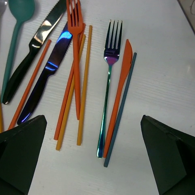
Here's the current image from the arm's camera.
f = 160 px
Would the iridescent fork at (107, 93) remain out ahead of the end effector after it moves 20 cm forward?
No
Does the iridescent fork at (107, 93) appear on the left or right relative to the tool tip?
Hmm, right.
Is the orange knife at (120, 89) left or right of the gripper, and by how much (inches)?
Best guess: 1.7 in right.
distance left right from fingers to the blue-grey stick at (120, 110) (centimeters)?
4.4 cm right, roughly.
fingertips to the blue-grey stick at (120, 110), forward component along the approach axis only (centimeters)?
Roughly 6.8 cm ahead of the tips.
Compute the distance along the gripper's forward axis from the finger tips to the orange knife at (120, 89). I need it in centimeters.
Roughly 8.9 cm.
